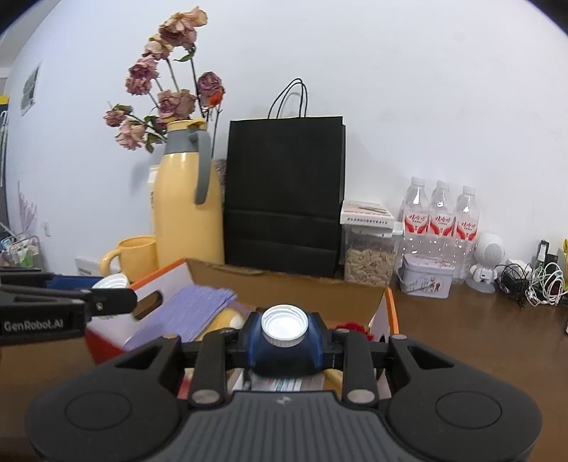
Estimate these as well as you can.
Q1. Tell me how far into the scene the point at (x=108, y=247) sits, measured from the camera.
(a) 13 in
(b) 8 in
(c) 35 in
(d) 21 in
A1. c

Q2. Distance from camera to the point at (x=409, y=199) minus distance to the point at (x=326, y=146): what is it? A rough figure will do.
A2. 3 in

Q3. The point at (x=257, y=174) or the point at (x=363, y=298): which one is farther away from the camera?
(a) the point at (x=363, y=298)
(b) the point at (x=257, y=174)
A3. b

